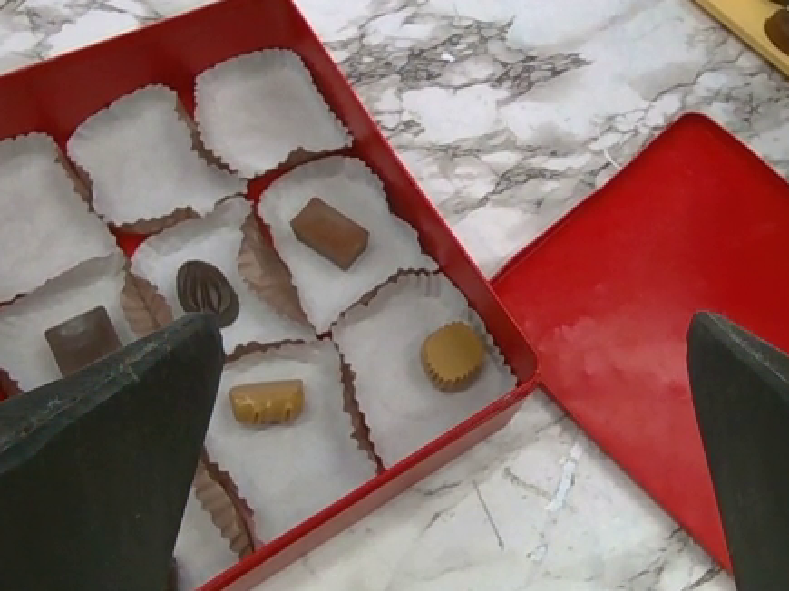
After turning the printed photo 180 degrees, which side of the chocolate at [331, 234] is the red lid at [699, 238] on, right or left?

left

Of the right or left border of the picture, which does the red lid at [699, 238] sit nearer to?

right

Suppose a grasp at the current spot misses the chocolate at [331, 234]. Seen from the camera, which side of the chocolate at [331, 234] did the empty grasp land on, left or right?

right

